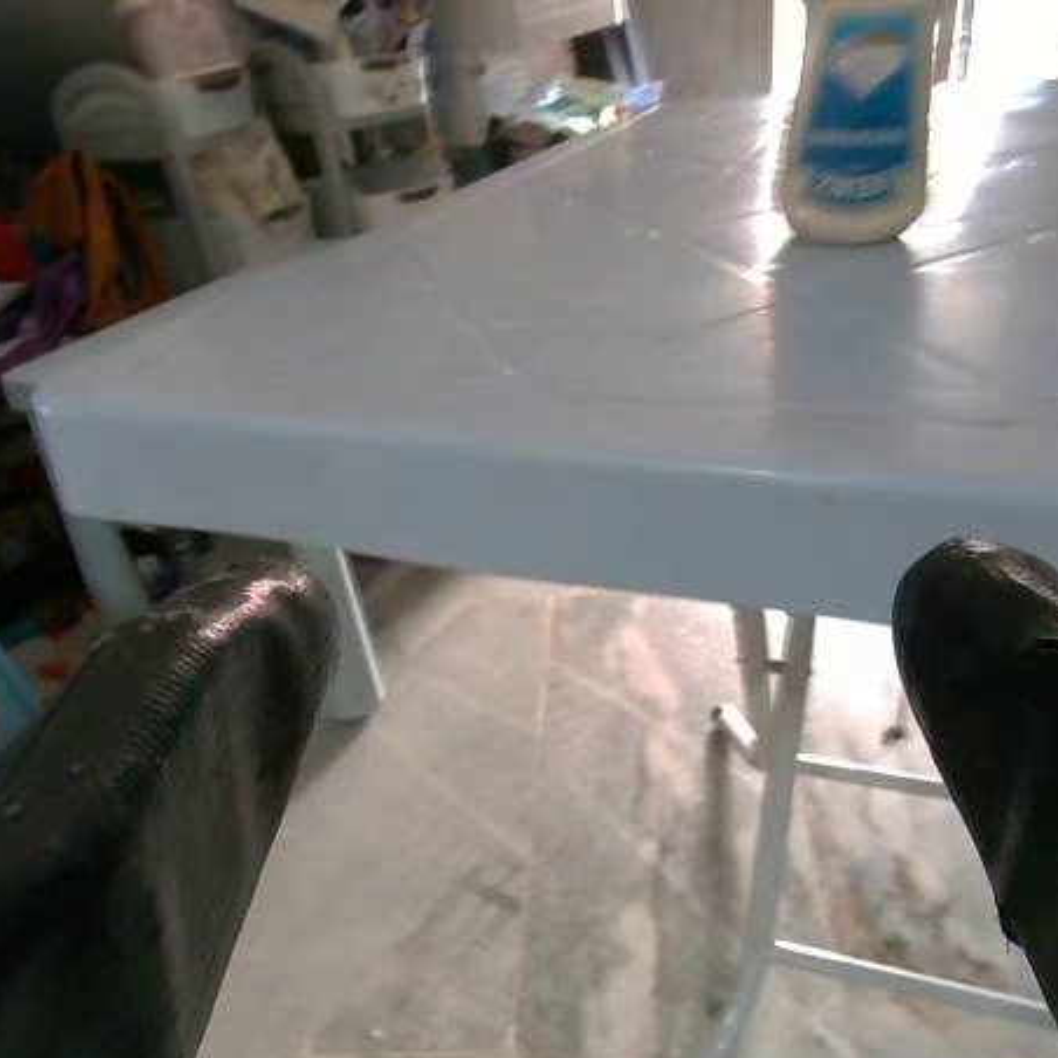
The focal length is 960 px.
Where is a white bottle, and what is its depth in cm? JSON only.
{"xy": [860, 122], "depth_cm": 35.3}
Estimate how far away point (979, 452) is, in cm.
21.9
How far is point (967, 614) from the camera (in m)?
0.09
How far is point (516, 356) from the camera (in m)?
0.31
